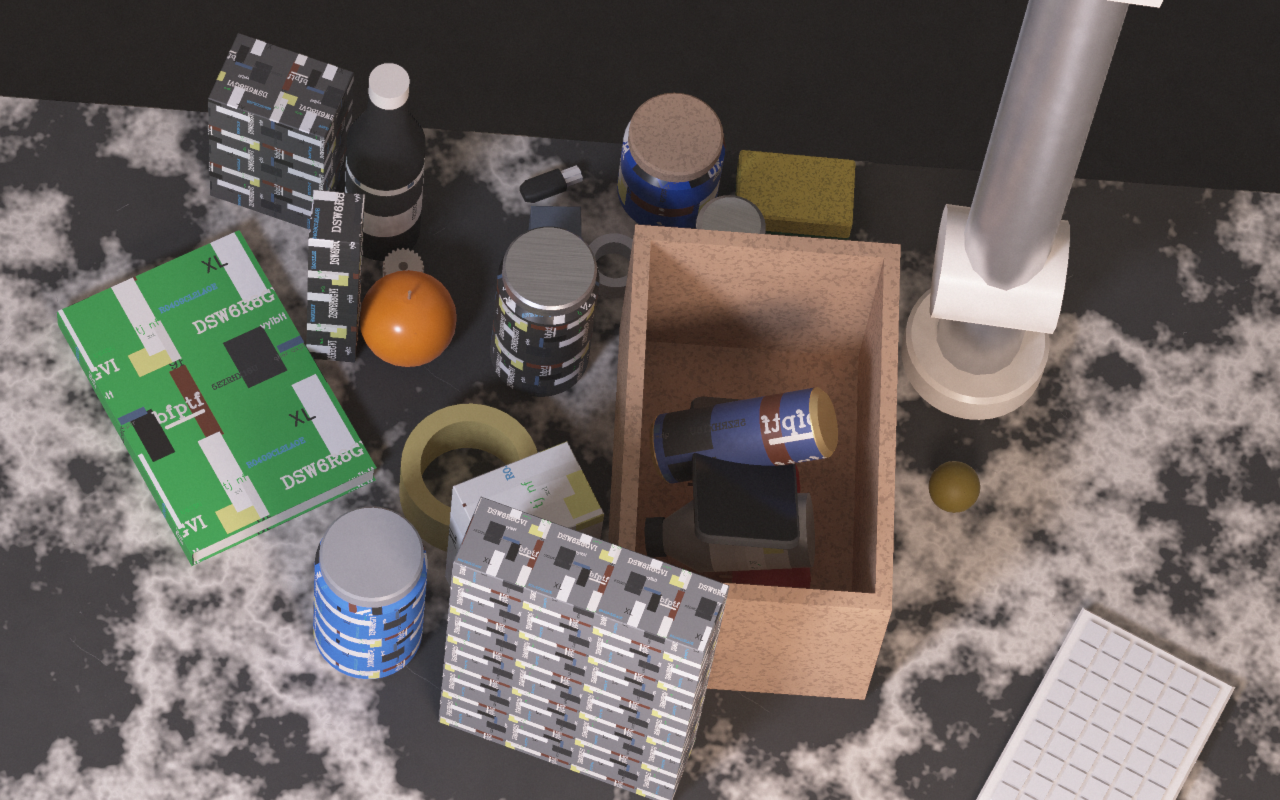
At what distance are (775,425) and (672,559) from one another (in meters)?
0.166

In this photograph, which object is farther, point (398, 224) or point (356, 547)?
point (398, 224)

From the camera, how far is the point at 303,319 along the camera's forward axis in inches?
141.94

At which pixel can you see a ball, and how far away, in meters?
(954,486), 3.541 meters

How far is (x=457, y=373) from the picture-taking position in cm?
359.4

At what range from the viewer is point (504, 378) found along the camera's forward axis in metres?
3.582

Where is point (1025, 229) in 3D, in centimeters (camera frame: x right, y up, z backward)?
(28.1, 12.4, -337.8)

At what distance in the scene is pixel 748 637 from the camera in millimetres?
3403

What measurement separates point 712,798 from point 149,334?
56.5cm

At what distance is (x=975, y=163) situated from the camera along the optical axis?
4.544m

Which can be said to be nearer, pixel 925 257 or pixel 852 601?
pixel 852 601

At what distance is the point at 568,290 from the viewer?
346.4 centimetres

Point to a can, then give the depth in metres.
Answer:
[746, 432], 3.436 metres

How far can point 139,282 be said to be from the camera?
3.583m

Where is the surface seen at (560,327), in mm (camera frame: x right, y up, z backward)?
(-60, 54, -3480)

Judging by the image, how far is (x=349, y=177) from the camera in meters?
3.546

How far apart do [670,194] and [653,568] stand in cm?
47.6

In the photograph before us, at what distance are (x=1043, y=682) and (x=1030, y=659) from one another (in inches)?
1.13

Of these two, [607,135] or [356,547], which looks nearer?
[356,547]
